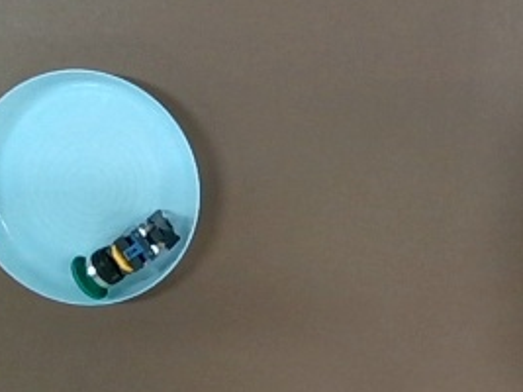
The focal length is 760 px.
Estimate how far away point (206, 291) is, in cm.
61.4
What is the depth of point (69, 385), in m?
0.63
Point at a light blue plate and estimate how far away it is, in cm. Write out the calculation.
Position in the image: (79, 153)
Endpoints: (82, 71), (82, 304)
Span in the image = 304 - 71 = 233 px
Real span ≈ 18.3 cm
Depth = focal length * real span / span in the image = 760 * 18.3 / 233 = 59.7 cm
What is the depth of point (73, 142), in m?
0.60
